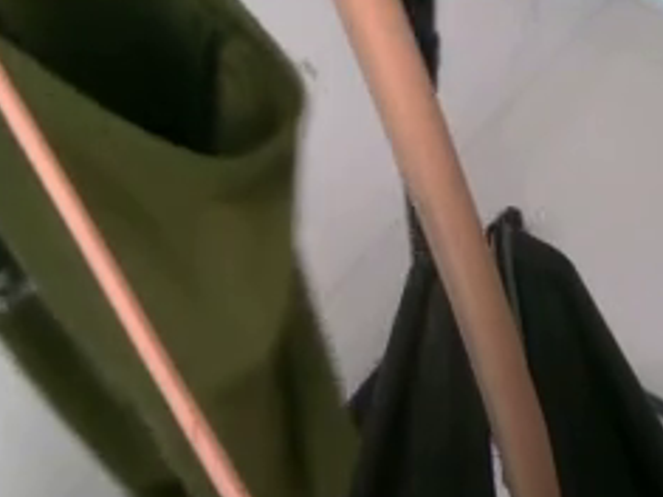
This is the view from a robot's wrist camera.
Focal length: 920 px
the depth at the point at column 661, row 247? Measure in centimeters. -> 120.9cm
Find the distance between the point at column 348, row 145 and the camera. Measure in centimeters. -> 136.2cm
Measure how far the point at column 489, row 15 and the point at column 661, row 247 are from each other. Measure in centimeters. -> 48.2cm
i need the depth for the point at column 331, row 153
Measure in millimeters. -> 1356mm
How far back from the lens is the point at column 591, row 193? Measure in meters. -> 1.265m
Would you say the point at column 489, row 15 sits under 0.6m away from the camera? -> no
